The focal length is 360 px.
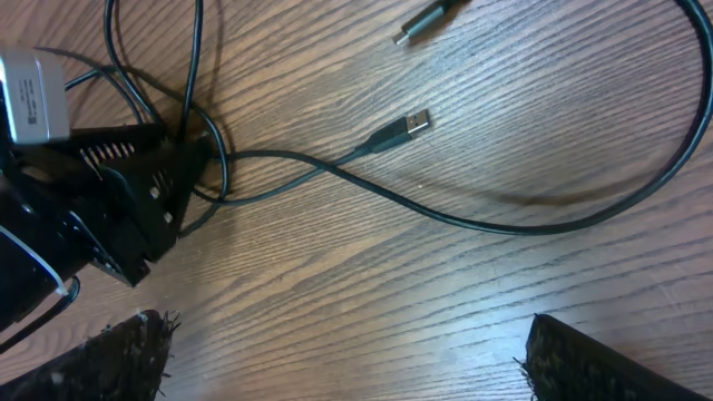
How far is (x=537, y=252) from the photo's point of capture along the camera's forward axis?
0.679 feet

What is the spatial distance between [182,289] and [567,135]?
31.9cm

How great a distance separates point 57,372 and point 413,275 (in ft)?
0.65

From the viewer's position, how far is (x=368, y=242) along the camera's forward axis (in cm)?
24.5

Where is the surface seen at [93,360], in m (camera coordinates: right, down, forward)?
(-0.049, 0.030, 0.067)

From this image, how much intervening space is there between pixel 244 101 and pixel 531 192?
0.643 feet

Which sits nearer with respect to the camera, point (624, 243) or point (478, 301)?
point (624, 243)

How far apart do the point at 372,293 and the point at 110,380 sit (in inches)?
7.64

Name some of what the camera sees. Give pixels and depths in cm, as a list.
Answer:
- silver plug [414, 123]: 21.6 cm

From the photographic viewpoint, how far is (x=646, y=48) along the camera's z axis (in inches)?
6.67

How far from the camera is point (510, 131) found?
0.20 meters

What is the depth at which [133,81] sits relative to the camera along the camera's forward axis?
289 mm

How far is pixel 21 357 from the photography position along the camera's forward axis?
0.46 metres

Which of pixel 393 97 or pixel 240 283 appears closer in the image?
pixel 393 97

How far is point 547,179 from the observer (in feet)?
0.65

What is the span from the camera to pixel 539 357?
0.09 m

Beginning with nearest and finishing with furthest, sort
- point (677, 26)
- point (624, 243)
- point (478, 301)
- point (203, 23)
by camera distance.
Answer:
point (677, 26)
point (624, 243)
point (478, 301)
point (203, 23)

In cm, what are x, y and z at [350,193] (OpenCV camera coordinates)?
(-0.2, -0.4, 24.2)
